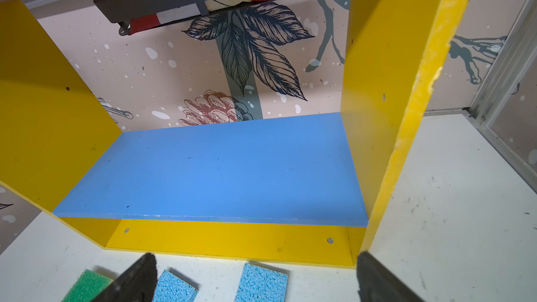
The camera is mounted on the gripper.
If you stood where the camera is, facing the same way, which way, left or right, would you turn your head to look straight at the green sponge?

left

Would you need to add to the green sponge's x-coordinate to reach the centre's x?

yes

